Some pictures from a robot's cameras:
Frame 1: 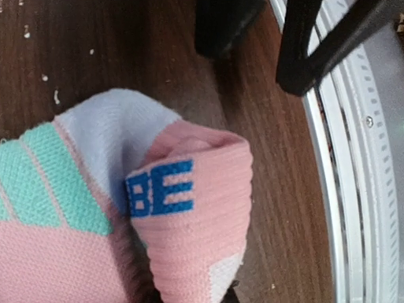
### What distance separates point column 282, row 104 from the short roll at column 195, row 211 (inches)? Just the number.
4.0

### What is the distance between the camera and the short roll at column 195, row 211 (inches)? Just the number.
2.6

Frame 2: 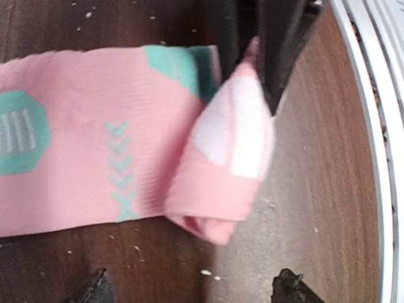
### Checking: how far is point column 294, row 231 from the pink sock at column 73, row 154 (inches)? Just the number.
5.0

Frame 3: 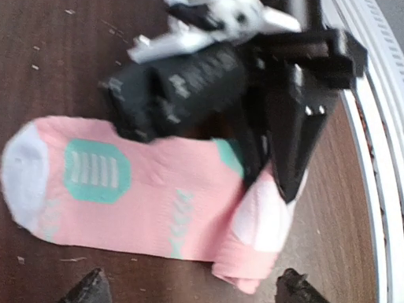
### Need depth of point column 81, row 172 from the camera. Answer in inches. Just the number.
6.6

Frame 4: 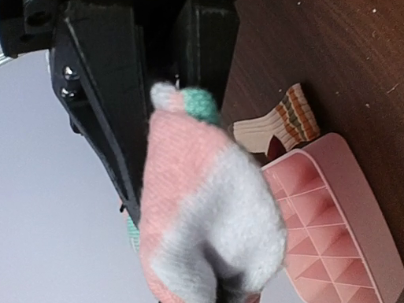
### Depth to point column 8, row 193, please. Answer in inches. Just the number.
21.7

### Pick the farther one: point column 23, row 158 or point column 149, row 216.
point column 23, row 158

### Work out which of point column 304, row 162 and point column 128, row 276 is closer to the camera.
point column 304, row 162

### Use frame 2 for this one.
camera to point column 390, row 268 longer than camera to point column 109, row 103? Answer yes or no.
Yes

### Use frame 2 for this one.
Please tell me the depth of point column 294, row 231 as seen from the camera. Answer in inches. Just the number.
5.6

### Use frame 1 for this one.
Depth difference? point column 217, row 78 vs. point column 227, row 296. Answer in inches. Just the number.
1.9

